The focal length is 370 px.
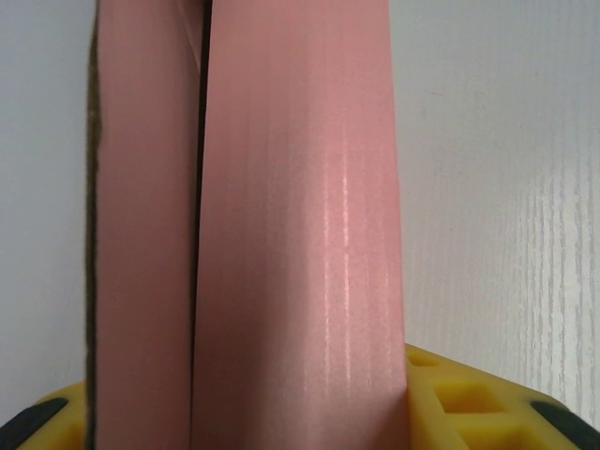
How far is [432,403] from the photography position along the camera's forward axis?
0.06m

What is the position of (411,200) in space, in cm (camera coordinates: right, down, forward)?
(5.6, -1.2, 17.9)

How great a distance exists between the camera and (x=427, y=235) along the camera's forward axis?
0.17m

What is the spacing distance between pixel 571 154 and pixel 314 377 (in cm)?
17.5

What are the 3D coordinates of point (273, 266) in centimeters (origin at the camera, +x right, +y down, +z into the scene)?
(-0.4, 0.8, 6.7)

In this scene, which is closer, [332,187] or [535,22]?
[332,187]

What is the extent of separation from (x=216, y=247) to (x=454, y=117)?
0.517 ft

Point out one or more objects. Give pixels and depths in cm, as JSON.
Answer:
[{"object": "paper box", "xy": [300, 235], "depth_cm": 6.8}]

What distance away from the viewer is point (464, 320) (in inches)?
6.49

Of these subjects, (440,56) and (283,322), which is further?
(440,56)

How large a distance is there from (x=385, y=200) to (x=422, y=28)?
164mm

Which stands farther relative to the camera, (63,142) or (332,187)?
(63,142)

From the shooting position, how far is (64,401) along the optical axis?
6.3 cm

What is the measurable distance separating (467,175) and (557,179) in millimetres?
40

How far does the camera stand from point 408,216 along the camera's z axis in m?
0.18

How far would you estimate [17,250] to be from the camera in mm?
212

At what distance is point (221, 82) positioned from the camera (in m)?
0.07

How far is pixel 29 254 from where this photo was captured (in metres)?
0.21
